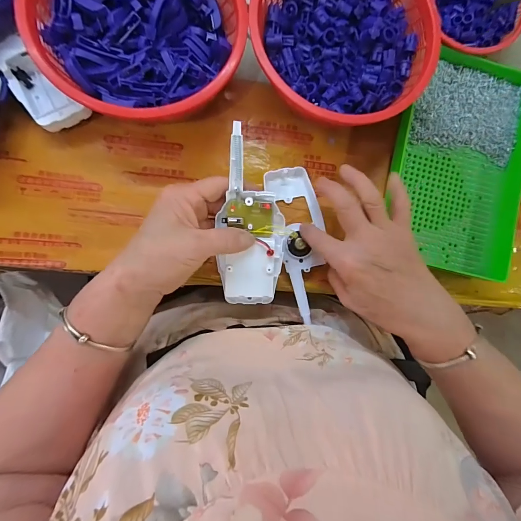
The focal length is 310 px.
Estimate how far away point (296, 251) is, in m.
0.333
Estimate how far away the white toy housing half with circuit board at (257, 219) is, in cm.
29.2
